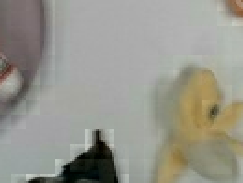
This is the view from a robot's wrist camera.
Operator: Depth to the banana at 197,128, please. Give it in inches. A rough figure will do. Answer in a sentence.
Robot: The distance from the camera to the banana at 197,128 is 22 inches.
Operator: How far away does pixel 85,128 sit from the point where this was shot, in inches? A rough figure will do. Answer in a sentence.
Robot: The distance between the lens and pixel 85,128 is 22 inches.
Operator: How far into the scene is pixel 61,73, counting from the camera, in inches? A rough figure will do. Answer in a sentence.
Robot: From where the picture was taken, pixel 61,73 is about 22 inches away.
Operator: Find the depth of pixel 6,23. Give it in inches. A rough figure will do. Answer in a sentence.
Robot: Pixel 6,23 sits 21 inches from the camera.
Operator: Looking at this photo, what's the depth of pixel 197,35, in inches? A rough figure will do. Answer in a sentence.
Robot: The z-distance from the camera to pixel 197,35 is 22 inches.
